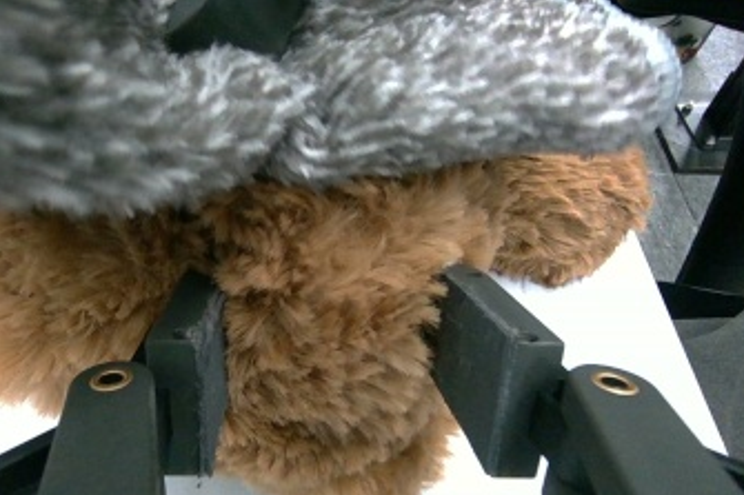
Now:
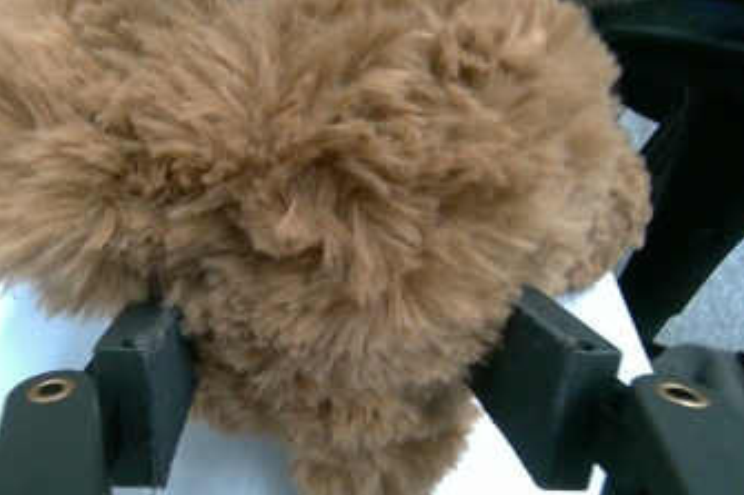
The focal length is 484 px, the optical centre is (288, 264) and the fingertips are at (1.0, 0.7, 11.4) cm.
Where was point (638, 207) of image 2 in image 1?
[636, 200]
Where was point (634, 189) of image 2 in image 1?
[629, 186]
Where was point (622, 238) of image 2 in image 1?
[622, 229]
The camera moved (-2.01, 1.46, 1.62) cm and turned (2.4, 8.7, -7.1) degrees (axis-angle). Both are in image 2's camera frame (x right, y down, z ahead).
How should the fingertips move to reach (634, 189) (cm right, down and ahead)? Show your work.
Match in image 1: (629, 186)
Lens distortion: small
Corrected for the turn = (629, 186) rotated by (-2.4, -8.7, 7.1) degrees = (533, 247)
Disparity in x = 533 - 634 = -101 px
Pixels from centre = 533 - 288 = 245 px
Depth = (focal length * move right - pixels from centre * move ahead) / disparity = (484 * (-2.01) - 245 * 1.62) / (-101) = (-972.84 - 396.9) / (-101) = -1369.74 / (-101) = 13.6 cm
Right of the camera = (x - centre x) * depth / focal length = (634 - 288) * 13.6 / 484 = 9.7 cm
Down from the camera = (y - centre y) * depth / focal length = (189 - 264) * 13.6 / 484 = -2.1 cm
Offset = (right, down, depth) - fingertips = (9.7, -2.1, 13.6) - (1.0, 0.7, 11.4) = (8.7, -2.8, 2.2) cm
Between the fingers? no
